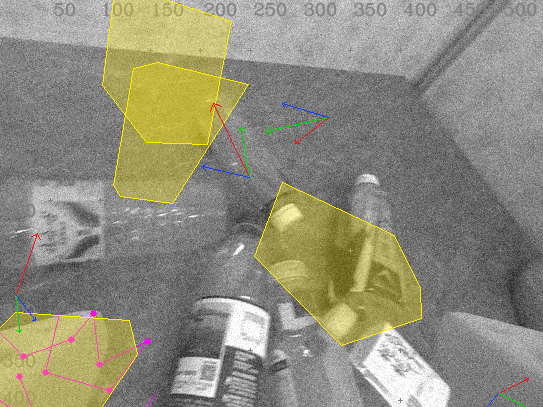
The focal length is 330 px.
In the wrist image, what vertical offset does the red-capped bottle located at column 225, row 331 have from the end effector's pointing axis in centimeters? That's 12.3 cm down, gripper frame.
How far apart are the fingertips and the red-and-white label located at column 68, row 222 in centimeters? Something like 21.5 cm.
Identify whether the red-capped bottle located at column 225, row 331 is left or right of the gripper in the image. Left for the red-capped bottle located at column 225, row 331.
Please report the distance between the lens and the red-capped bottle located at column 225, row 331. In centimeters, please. Approximately 25.0 cm.
